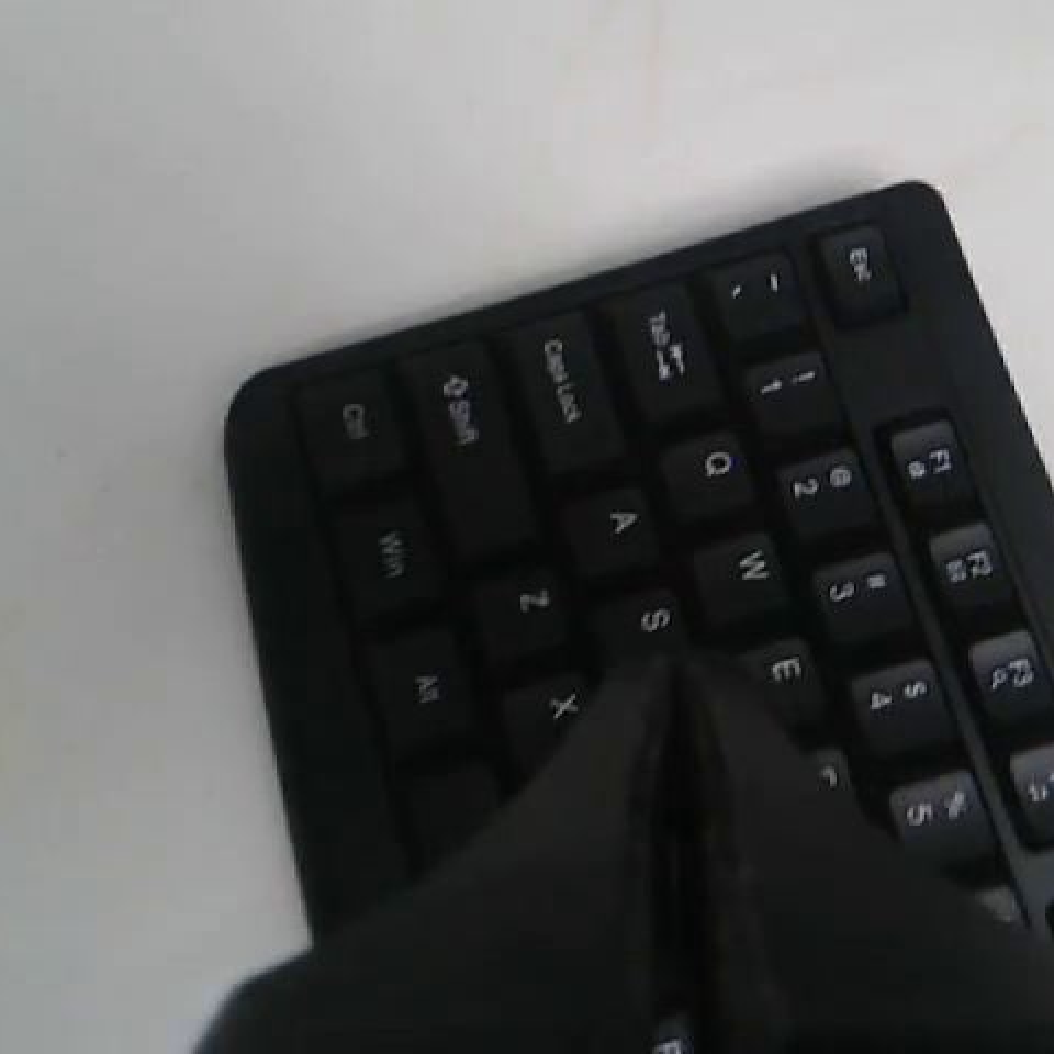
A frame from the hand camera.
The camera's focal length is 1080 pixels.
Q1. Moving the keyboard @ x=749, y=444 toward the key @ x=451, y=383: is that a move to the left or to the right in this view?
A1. left

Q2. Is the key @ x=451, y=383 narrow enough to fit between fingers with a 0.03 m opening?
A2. Yes

